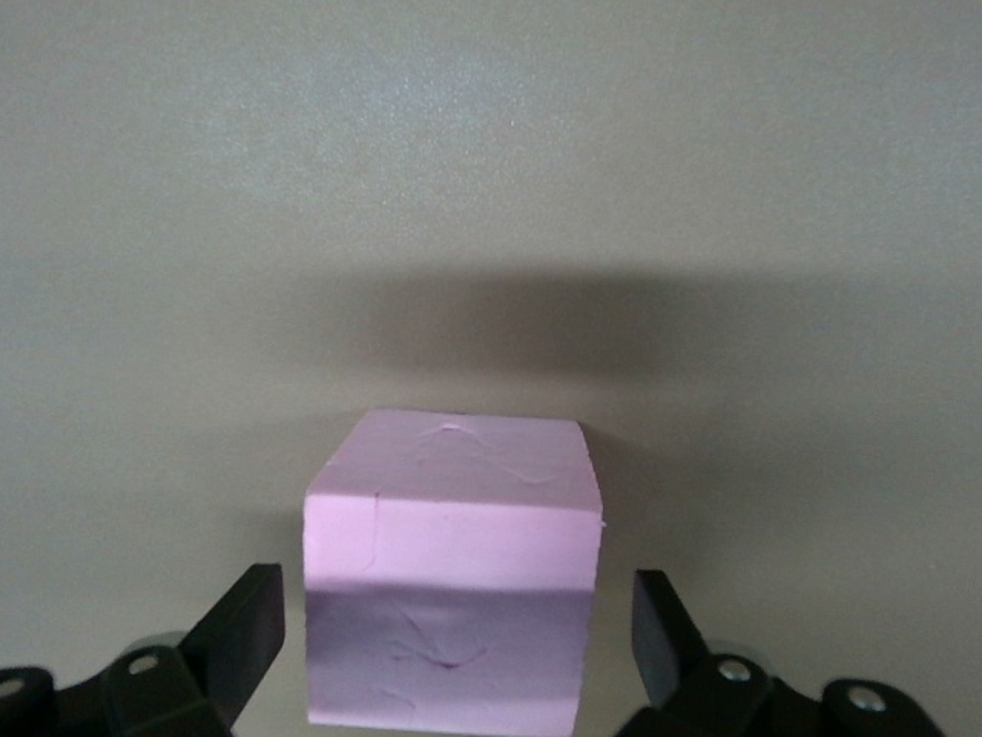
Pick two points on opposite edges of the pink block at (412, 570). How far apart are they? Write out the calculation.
True size ~ 6.3 cm
Endpoints: (304, 564), (593, 582)
Size in the image = sqrt((593 - 304)**2 + (582 - 564)**2) = 290 px
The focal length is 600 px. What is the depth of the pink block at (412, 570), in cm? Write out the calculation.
Depth = focal length * true size / size in the image = 600 * 6.3 / 290 = 13.0 cm
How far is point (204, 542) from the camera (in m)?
0.20
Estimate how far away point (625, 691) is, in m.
0.21
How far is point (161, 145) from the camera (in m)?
0.17
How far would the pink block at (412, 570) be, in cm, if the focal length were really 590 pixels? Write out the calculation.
Depth = focal length * true size / size in the image = 590 * 6.3 / 290 = 12.8 cm
